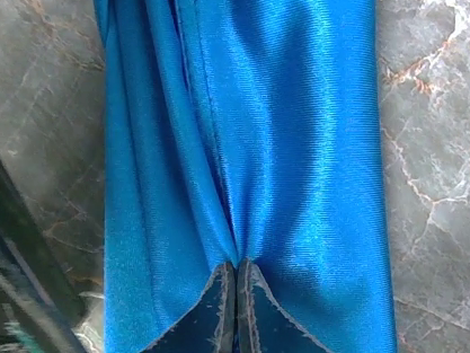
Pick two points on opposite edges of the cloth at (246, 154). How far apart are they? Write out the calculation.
Real span ≈ 8.9 cm
Opposite edges: (106, 159), (380, 150)
Apparent span = √((380 − 106)² + (159 − 150)²) = 274 px
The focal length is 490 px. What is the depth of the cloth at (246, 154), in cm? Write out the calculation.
Distance from the camera = focal length × real span ÷ apparent span = 490 × 8.9 ÷ 274 = 15.9 cm
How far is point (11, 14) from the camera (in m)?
0.170
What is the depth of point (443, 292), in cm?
15.1
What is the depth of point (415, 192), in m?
0.150
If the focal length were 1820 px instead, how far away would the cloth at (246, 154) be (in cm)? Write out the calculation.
Distance from the camera = focal length × real span ÷ apparent span = 1820 × 8.9 ÷ 274 = 59.1 cm
